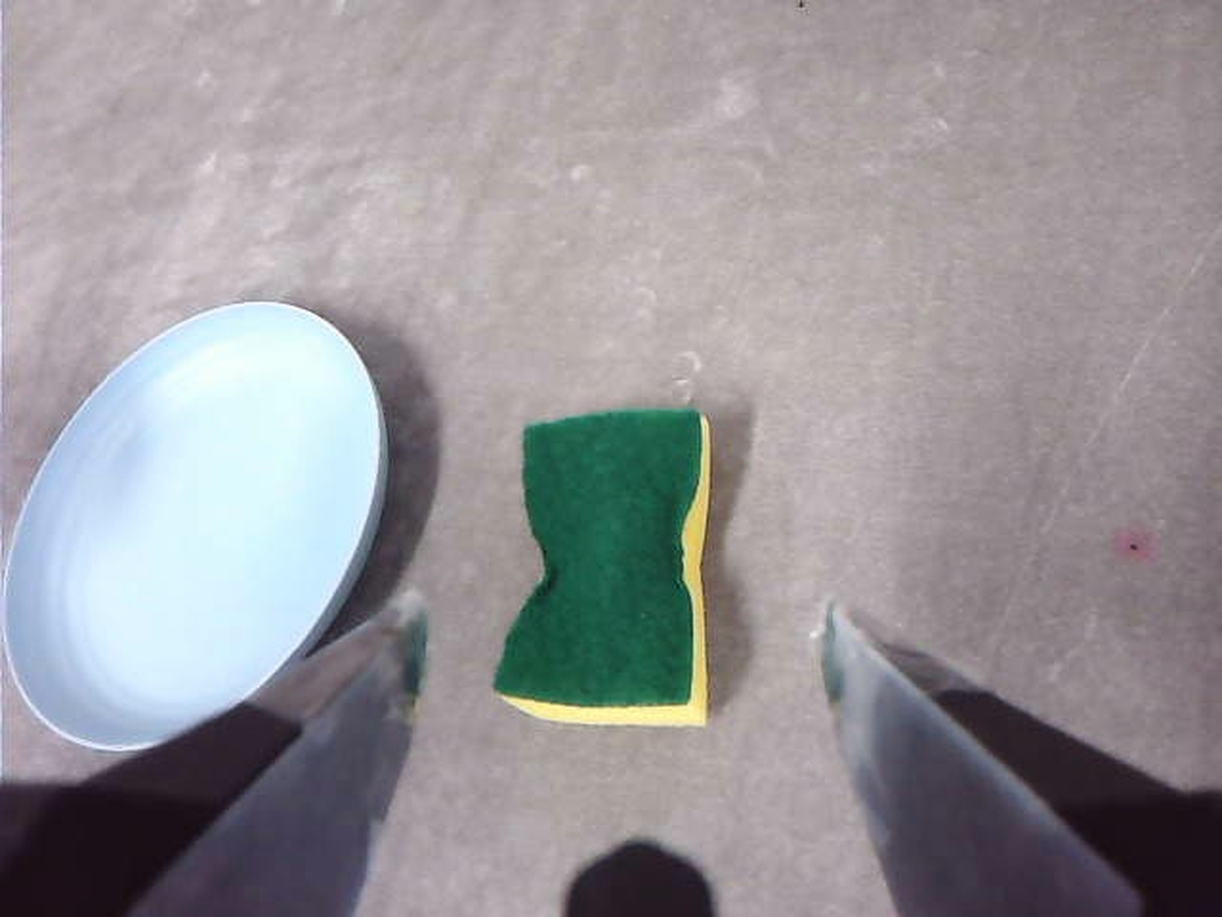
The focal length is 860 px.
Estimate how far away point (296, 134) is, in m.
0.491
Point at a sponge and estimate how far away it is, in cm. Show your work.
Position in the image: (604, 644)
Edge pixels: (601, 722), (603, 413)
Span in pixels = sqrt((603 - 601)^2 + (722 - 413)^2) = 309 px
True span: about 10.1 cm
Depth = focal length * true span / span in pixels = 860 * 10.1 / 309 = 28.1 cm
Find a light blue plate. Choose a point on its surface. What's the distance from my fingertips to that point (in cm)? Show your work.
Where the fingertips would meet: at (625, 622), depth: about 13.4 cm
Light blue plate: at (197, 524), depth: about 39.5 cm
Ahead = object depth - fingertip depth = 39.5 - 13.4 = 26.1 cm
Right of the fingertips: about -19.5 cm
Down from the fingertips: about 0.5 cm
Straight-line distance = sqrt(ahead^2 + right^2 + down^2) = sqrt(26.1^2 + (-19.5)^2 + 0.5^2) = 32.6 cm
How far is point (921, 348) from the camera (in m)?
0.306
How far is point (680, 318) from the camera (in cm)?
34.8
